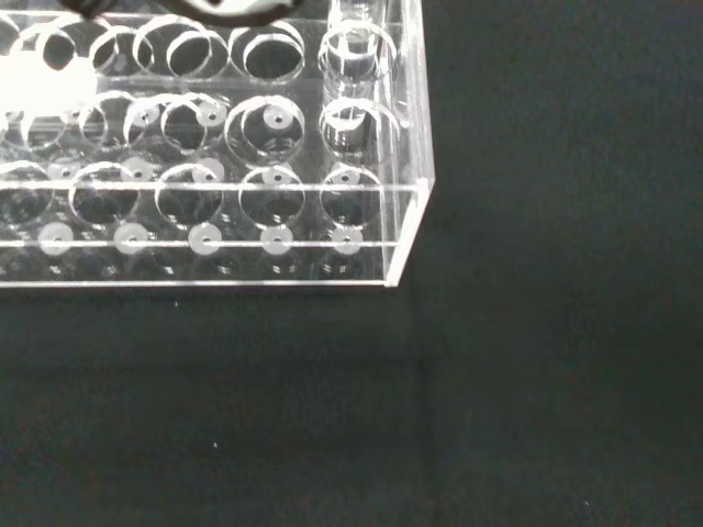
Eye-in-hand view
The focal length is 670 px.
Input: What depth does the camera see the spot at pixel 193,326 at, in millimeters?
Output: 219 millimeters
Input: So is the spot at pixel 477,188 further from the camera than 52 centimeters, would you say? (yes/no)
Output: No
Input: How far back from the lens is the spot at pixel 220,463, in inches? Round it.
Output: 8 inches
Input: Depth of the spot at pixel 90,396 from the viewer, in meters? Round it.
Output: 0.21 meters
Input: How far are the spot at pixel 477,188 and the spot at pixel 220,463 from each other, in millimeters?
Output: 130 millimeters
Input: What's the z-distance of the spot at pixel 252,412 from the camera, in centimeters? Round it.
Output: 21 centimeters
